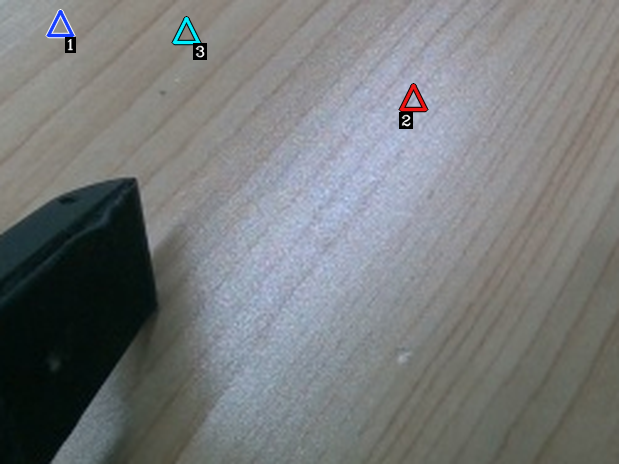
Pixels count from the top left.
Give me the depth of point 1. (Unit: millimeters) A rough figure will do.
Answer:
125 mm.
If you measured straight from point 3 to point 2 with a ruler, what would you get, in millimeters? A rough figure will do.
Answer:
53 mm.
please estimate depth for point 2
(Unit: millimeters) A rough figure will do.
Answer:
110 mm.
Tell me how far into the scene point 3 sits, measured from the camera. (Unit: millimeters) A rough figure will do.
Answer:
121 mm.
